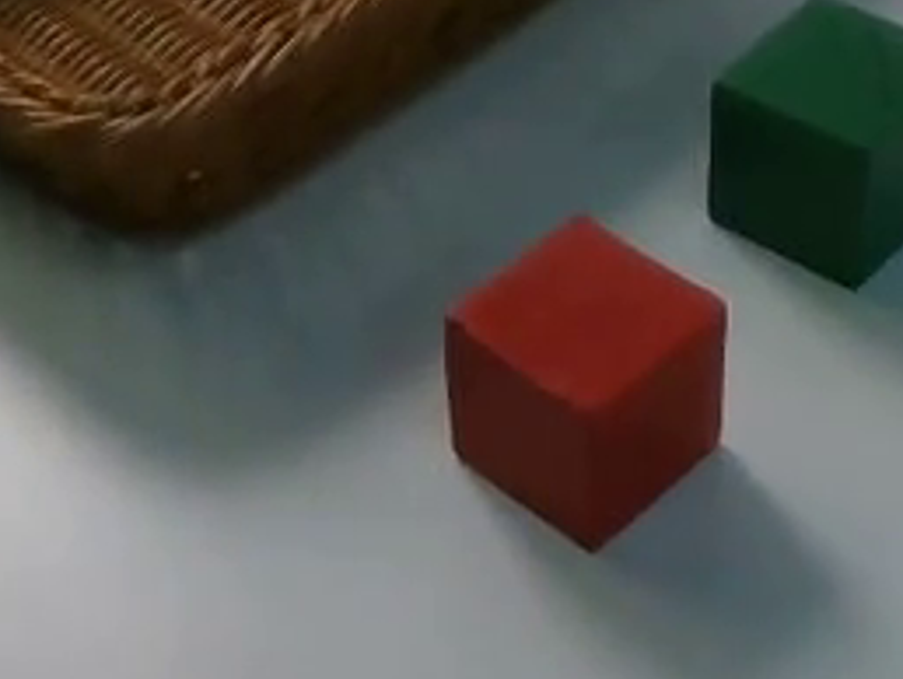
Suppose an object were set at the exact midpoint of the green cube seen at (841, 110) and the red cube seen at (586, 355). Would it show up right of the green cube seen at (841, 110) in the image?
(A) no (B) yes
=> (A)
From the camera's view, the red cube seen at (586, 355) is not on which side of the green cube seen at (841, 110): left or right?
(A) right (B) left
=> (A)
